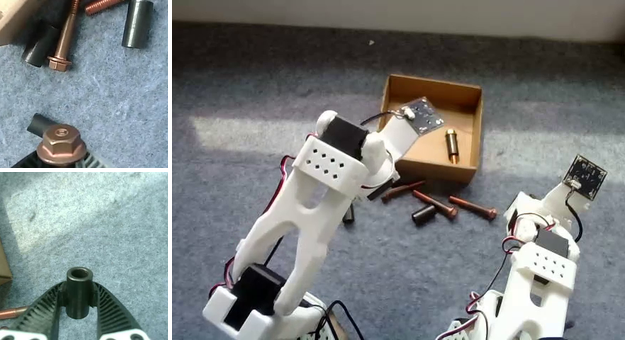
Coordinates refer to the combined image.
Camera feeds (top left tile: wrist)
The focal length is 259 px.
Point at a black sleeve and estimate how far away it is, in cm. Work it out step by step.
Position in the image: (37, 125)
Opposite edges: (37, 135), (46, 117)
Apparent size = √((46 − 37)² + (135 − 117)²) = 20 px
True size ≈ 1.8 cm
Distance from the camera = focal length × true size ÷ apparent size = 259 × 1.8 ÷ 20 = 23.3 cm
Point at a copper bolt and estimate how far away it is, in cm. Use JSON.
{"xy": [62, 145], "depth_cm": 11.4}
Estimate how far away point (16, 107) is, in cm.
23.7
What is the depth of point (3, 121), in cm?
24.3
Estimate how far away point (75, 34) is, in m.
0.22
